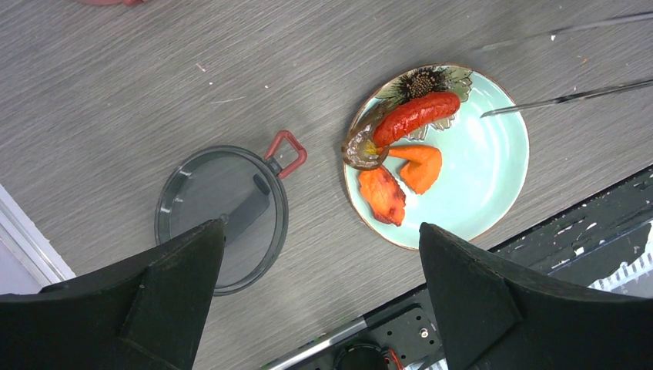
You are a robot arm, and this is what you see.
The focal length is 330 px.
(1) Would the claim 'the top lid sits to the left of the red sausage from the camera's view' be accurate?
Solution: Yes.
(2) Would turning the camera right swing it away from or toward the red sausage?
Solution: Toward.
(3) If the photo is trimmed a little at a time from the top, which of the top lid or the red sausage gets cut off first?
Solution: The red sausage.
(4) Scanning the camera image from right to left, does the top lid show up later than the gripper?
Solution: Yes.
